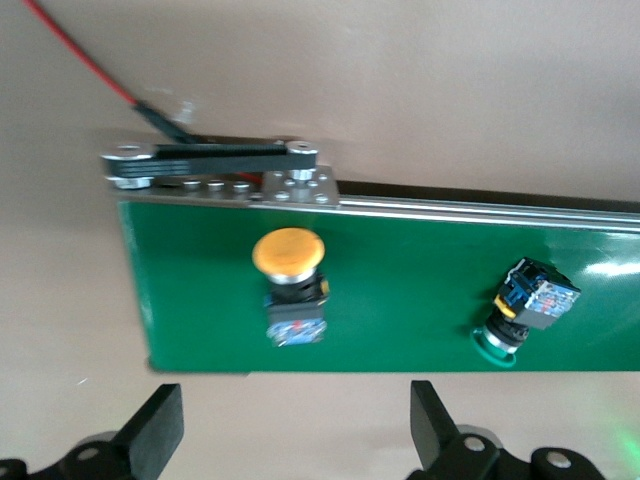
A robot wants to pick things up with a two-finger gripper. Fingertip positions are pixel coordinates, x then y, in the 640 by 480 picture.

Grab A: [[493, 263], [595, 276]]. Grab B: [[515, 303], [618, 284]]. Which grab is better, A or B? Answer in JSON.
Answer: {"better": "A", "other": "finger_hits_object"}

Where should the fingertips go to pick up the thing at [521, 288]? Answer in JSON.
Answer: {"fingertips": [[484, 285], [534, 335]]}

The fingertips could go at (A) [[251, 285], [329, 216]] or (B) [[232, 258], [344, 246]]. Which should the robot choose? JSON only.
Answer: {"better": "B", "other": "slips"}

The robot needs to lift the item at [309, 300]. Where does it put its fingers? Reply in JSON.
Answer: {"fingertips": [[247, 288], [344, 282]]}

